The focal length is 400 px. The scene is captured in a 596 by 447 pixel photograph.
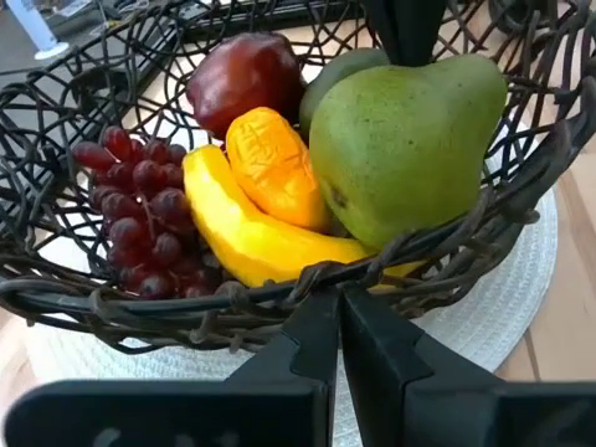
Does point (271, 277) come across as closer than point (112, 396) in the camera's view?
No

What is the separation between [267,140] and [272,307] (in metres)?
0.114

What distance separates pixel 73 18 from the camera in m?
3.448

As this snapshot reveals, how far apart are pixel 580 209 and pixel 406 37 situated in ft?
0.479

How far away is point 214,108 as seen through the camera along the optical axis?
264mm

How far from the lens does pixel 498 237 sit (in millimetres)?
140

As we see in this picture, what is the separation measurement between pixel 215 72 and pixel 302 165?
10.8cm

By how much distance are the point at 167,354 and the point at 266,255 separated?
0.081m

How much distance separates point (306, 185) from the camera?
20.4 cm

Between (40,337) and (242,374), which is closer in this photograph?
(242,374)

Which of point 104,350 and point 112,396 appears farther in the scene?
point 104,350

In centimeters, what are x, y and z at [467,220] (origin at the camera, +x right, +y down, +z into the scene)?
(5.4, -0.1, 12.7)

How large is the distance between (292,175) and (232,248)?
0.158 ft

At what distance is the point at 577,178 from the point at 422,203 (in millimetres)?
145

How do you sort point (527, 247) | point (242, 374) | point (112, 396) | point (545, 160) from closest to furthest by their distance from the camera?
point (112, 396) → point (242, 374) → point (545, 160) → point (527, 247)

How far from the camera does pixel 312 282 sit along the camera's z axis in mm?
128

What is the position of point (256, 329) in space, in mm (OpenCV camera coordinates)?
(-14, 37, 139)

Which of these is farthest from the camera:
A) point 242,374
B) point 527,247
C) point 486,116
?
point 527,247

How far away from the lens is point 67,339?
0.236 metres

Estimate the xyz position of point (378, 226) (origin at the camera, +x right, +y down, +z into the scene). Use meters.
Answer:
(0.034, 0.001, 0.172)

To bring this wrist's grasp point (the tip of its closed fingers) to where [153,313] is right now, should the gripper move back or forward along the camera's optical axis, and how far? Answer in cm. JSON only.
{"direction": "forward", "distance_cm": 2.2}

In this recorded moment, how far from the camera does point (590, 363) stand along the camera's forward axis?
169mm

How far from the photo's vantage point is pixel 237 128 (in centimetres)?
23.4

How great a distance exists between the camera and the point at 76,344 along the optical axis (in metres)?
0.232

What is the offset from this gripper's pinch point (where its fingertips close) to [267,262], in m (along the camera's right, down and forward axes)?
(-0.026, -0.002, 0.078)

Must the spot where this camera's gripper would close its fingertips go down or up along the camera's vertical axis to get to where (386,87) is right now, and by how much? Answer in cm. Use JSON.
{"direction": "up", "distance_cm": 7.7}

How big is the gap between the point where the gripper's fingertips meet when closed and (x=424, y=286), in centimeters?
4.6
